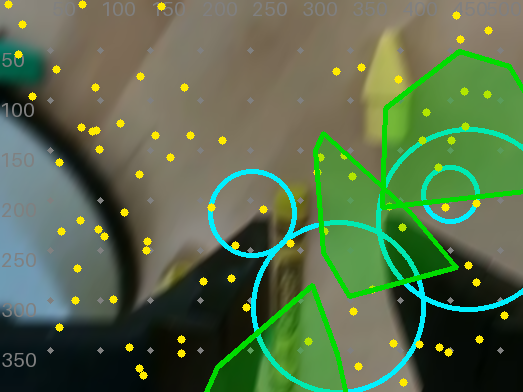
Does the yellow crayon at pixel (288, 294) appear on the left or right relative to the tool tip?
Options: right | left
left
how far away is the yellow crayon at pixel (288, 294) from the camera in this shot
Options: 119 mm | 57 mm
119 mm
